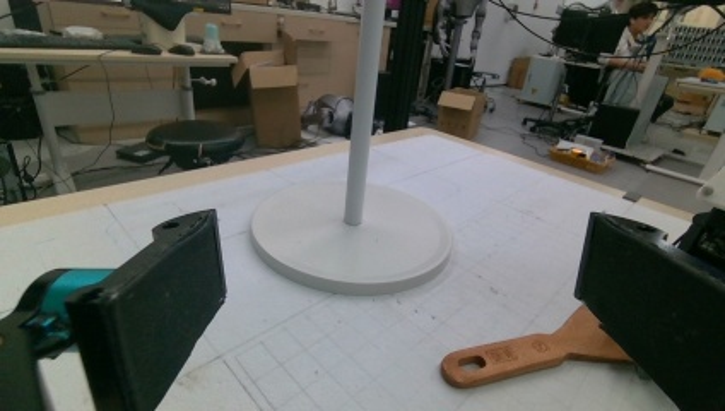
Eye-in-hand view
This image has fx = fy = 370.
Suppose someone pokes the brown wooden handle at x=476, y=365 so it slides left in the picture; does it go toward the centre or away from the centre of the frame?

Toward the centre

Would you be wrong to say the brown wooden handle is in neither the centre nor the right of the picture?

Yes

